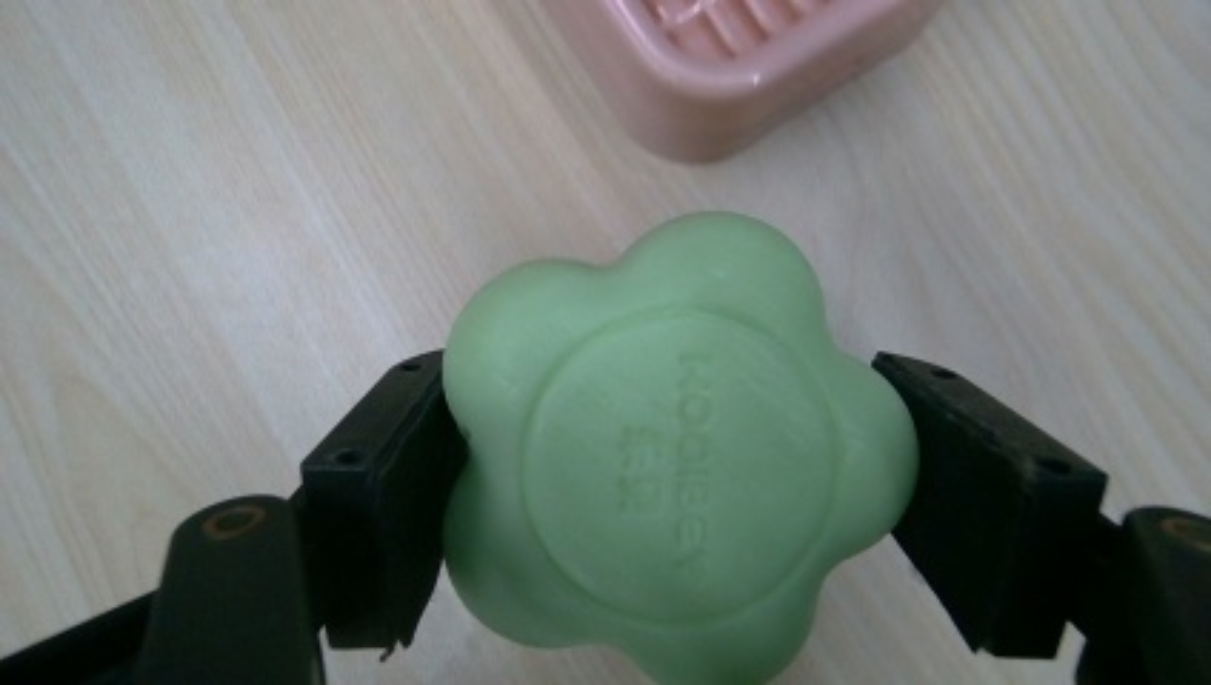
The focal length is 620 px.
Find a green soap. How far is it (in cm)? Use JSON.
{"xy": [692, 466], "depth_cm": 6.8}
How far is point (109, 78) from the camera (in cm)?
14.8
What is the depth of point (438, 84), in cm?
14.8
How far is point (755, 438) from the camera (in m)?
0.068
